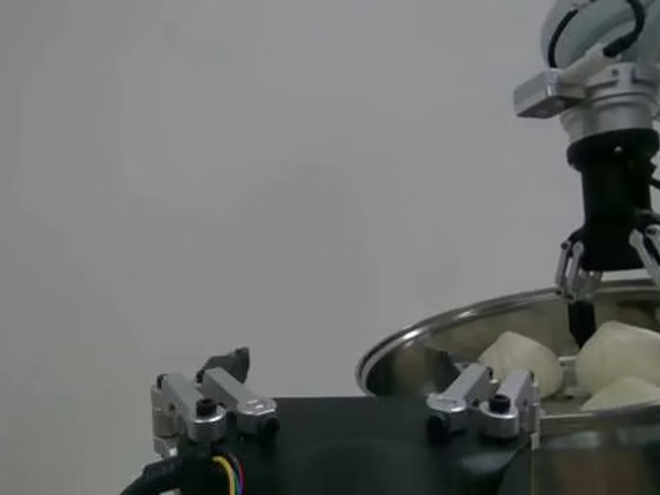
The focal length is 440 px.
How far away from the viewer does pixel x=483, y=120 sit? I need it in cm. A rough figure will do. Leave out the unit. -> 68
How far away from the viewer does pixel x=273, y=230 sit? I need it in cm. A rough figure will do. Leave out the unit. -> 62
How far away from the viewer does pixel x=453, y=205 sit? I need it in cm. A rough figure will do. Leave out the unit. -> 67
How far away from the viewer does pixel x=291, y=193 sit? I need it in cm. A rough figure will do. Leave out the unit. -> 62
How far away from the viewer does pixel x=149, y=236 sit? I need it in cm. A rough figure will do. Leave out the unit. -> 59
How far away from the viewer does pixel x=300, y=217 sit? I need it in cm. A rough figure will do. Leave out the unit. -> 63
